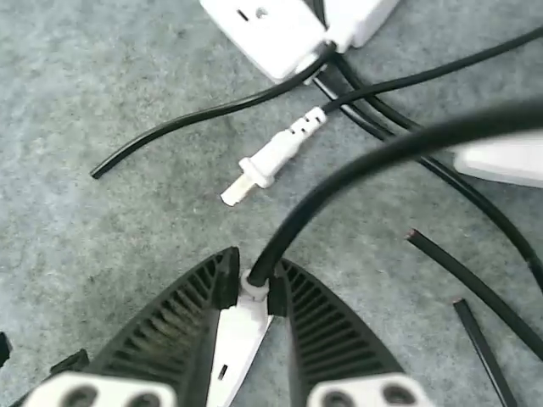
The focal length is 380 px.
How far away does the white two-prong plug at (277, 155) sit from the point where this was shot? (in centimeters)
16.2 centimeters
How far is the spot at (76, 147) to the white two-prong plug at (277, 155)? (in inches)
5.0 inches
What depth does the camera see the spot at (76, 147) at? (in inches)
8.7 inches
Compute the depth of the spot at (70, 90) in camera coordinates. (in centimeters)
21.9 centimeters
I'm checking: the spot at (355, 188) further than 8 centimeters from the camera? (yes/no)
yes
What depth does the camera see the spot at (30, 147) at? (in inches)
9.0 inches
